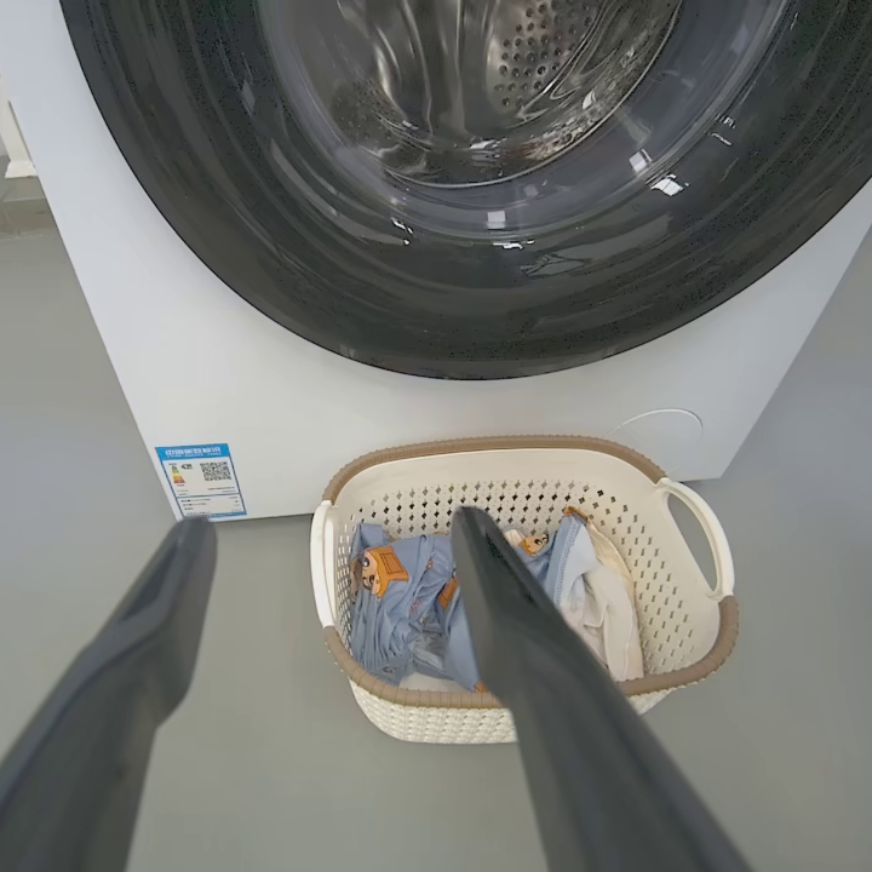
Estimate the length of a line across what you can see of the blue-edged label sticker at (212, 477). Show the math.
Physical span ≈ 6.3 cm
Edges: (171, 488), (235, 472)
Apparent span = sqrt((235 - 171)^2 + (488 - 472)^2) = 66 px
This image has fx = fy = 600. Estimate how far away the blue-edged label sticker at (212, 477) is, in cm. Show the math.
Distance = focal length * physical span / apparent span = 600 * 6.3 / 66 = 57.3 cm
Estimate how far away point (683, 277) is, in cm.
38.3
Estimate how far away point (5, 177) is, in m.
1.016
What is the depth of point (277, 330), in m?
0.429
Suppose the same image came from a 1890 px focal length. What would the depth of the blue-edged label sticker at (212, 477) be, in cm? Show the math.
Distance = focal length * physical span / apparent span = 1890 * 6.3 / 66 = 180.4 cm
